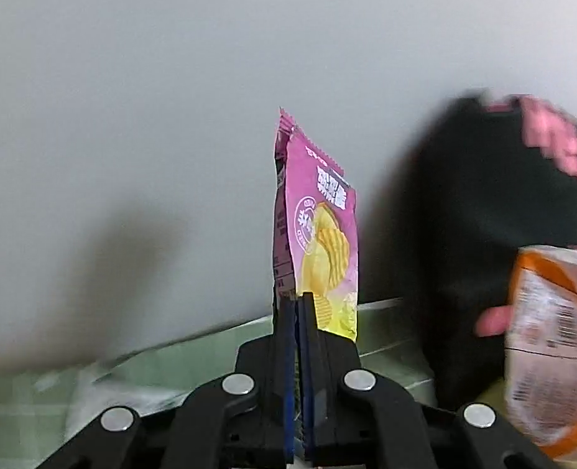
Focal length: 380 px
The z-distance from the camera to the spot at (206, 351) is 29.1 cm.
A straight line from the spot at (224, 153) to the spot at (275, 118) would be 3.6 cm long.
From the lens, the spot at (60, 32) is about 12.7 cm away.
The spot at (218, 33) has a depth from the camera of 16.4 cm.
By my estimate, the spot at (275, 118) is 21.3 cm from the camera.
From the lens, the spot at (42, 215) is about 18.0 cm away.
A string stretched from the spot at (218, 33) to the spot at (120, 170) would measure 8.7 cm.
The spot at (120, 170) sits 18.8 cm from the camera.
